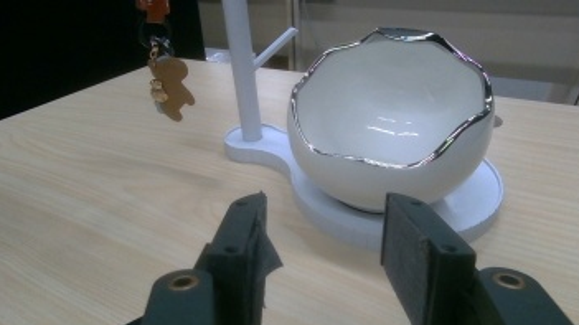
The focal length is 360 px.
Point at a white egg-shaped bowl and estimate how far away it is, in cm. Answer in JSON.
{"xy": [391, 106], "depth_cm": 28.3}
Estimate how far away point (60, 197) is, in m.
0.315
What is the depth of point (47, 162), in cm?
36.8
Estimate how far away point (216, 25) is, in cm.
181.7
